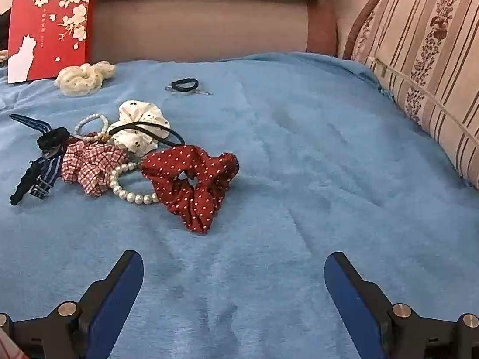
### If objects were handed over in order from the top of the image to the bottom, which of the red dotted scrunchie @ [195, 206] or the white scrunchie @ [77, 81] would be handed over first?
the white scrunchie

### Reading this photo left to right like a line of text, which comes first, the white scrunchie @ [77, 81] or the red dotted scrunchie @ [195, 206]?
the white scrunchie

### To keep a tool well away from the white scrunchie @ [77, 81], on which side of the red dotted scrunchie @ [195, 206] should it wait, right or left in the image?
right

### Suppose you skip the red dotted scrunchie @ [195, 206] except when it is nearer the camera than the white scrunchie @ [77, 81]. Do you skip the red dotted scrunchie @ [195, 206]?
no

